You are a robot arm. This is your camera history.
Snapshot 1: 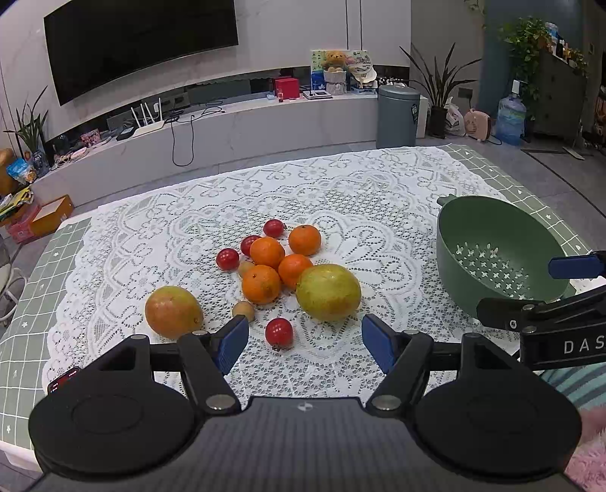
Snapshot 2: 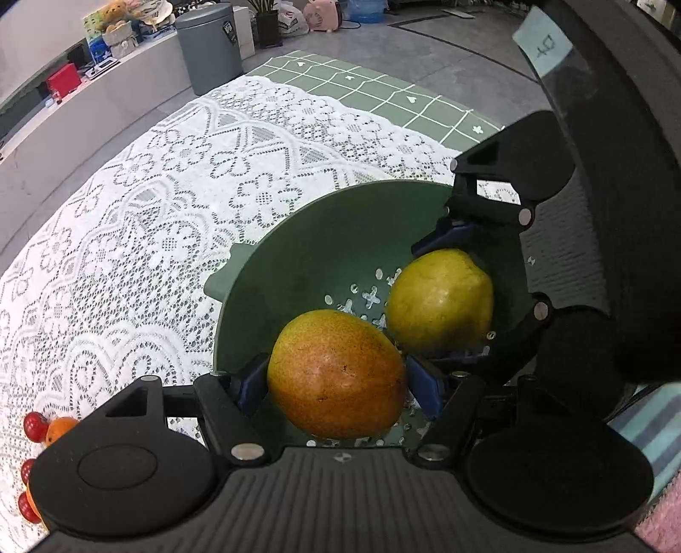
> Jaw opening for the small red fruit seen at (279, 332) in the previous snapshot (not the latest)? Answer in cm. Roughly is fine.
3 centimeters
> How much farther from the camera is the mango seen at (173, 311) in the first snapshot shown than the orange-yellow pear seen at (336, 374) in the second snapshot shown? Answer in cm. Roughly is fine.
16 centimeters
